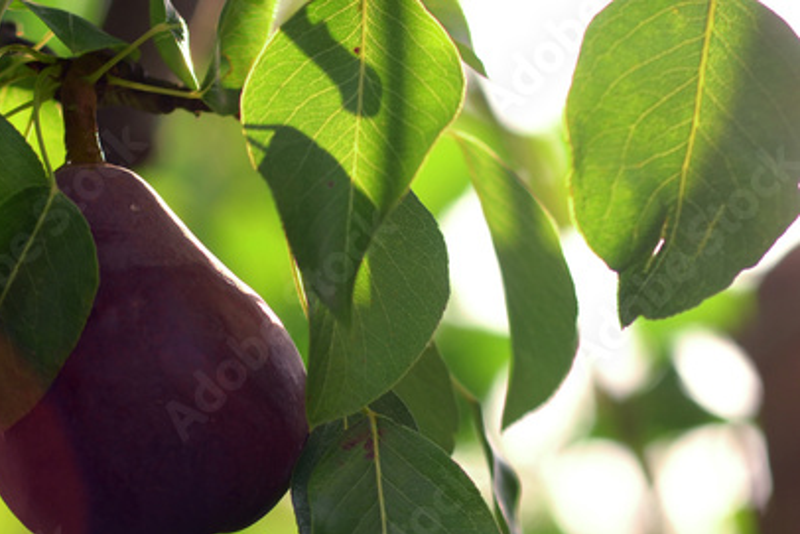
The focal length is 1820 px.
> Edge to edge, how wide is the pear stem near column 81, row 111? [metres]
I'd say 0.007 metres.
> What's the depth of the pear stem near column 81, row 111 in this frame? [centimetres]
I'd say 40.2 centimetres.
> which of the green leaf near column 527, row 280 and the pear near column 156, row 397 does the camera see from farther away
The green leaf is farther.
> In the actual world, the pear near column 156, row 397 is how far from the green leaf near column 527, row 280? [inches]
Roughly 5.0 inches in a straight line.
